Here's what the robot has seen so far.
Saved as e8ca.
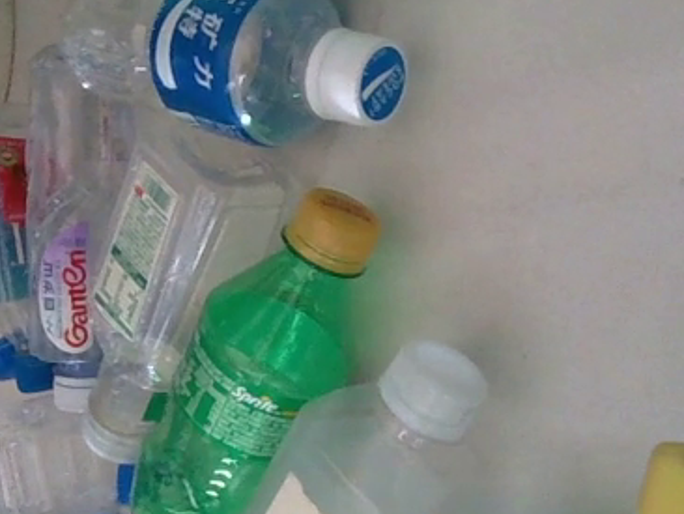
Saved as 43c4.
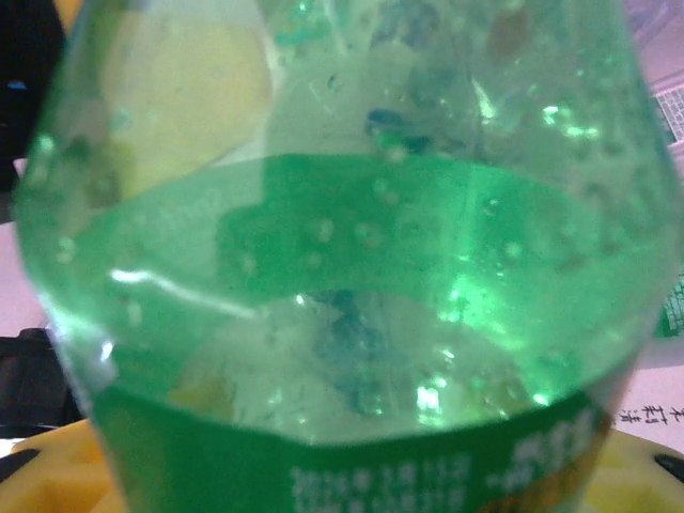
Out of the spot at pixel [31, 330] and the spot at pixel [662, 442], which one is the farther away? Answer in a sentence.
The spot at pixel [31, 330] is deeper.
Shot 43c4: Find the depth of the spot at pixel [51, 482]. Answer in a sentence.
It's roughly 56mm from the lens.
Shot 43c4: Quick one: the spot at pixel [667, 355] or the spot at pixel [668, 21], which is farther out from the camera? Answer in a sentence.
The spot at pixel [668, 21] lies farther out.
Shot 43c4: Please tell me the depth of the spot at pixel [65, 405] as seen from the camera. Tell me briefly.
Looks like 343mm.
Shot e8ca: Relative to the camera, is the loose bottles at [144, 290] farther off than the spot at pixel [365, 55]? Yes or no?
Yes.
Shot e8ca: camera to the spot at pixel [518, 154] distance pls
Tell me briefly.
Estimated at 248mm.
